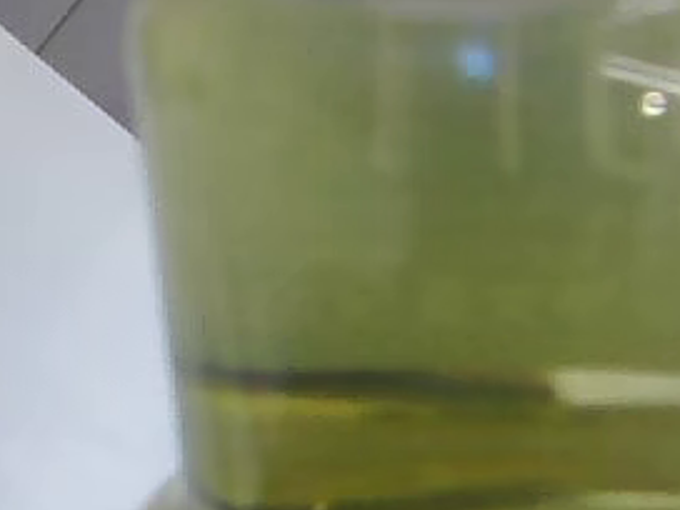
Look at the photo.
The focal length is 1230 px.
nearer item, pixel (41, 466) vs pixel (148, 273): Pixel (41, 466)
farther from camera (pixel (33, 216) vs pixel (43, 421)): Pixel (33, 216)
distance camera to pixel (33, 293): 58.2 centimetres
dist pixel (33, 293) to pixel (43, 421): 7.5 centimetres
estimated depth of pixel (56, 93): 70.9 centimetres
